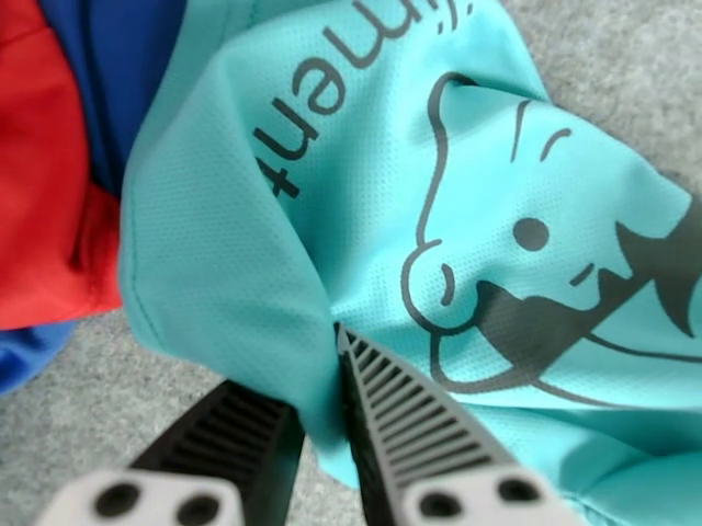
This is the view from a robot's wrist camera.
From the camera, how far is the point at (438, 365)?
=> 14.3 cm
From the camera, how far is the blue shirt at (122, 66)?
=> 14.1 cm
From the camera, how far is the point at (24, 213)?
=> 12.8 cm
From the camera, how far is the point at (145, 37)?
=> 13.9 cm
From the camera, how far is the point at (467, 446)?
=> 8.3 cm
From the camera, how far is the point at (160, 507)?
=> 6.8 cm
